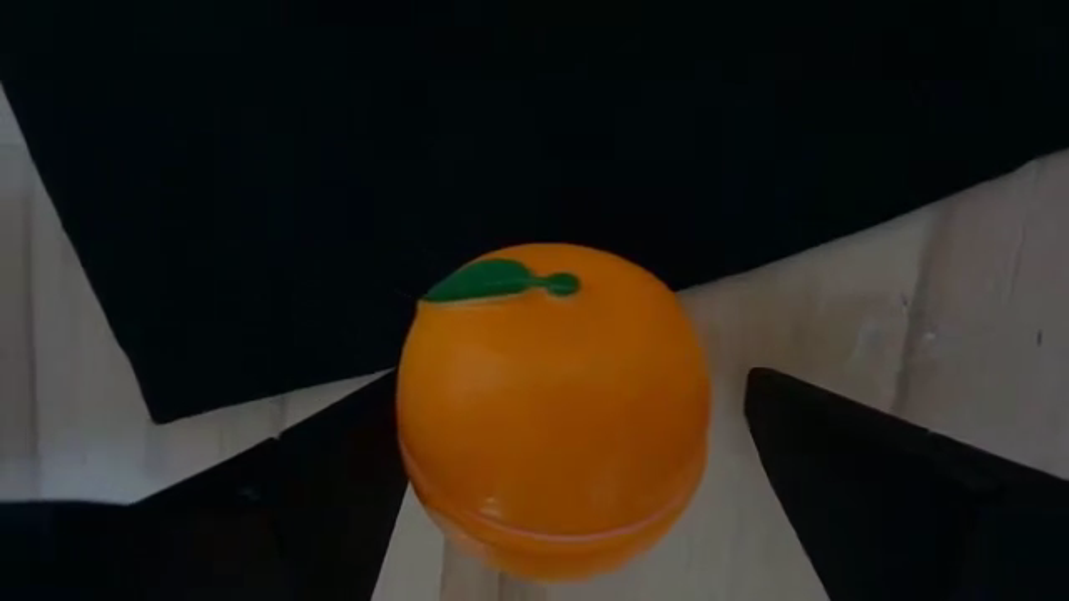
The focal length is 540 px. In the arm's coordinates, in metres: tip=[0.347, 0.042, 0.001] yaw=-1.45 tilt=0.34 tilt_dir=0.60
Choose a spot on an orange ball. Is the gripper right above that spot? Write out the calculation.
Orange ball: pixel (555, 378)
Spot straight below the gripper: (587, 400)
Offset right in the picture ≈ -0.003 m
Offset up in the picture ≈ 0.009 m
Picture right, in the arm's axes = (cos(yaw), sin(yaw)) = (cos(-1.45), sin(-1.45)) = (0.121, -0.993)
Picture up, in the arm's axes = (-sin(yaw), cos(yaw)) = (0.993, 0.121)
Move = offset right * picture right + offset up * picture up = -0.003 * (0.121, -0.993) + 0.009 * (0.993, 0.121) = (0.009, 0.004) m
Target = tip + move = (0.347, 0.042) + (0.009, 0.004) = (0.356, 0.046) m
Length of the move = sqrt(0.009^2 + 0.004^2) = 0.010 m
Lined up (within 0.02 m)? 0.010 < 0.02, so yes
